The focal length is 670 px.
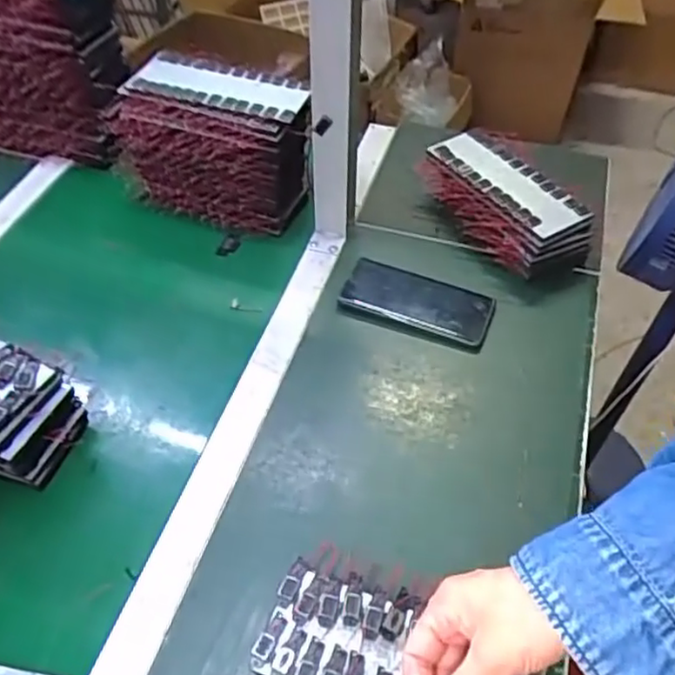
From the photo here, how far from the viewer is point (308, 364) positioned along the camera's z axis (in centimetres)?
68.2

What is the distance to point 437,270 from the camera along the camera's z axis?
76.0 centimetres

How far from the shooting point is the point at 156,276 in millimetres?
777

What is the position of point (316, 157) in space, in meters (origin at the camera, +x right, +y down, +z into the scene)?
(-0.024, -0.201, 0.741)

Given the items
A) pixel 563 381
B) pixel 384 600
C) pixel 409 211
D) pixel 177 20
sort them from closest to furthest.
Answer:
pixel 384 600 → pixel 563 381 → pixel 409 211 → pixel 177 20

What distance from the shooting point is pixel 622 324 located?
5.415ft

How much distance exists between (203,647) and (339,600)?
112mm

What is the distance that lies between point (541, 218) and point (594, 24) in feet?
5.15

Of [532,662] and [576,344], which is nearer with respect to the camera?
[532,662]

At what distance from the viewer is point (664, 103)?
7.744 ft

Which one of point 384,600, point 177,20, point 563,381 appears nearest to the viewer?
point 384,600

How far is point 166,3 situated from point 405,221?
1528 mm

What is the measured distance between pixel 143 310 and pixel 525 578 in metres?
0.53

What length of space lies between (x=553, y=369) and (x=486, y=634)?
373mm

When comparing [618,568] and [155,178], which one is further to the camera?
[155,178]

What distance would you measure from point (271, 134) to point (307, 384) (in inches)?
10.69

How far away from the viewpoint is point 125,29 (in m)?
2.12

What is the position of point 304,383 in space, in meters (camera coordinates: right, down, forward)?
(-0.033, 0.046, 0.673)

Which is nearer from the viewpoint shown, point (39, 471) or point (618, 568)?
point (618, 568)

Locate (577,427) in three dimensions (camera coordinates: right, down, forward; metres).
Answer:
(0.231, 0.087, 0.641)

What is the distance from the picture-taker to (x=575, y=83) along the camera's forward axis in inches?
89.55

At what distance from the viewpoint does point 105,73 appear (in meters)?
0.80

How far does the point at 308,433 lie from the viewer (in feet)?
2.17
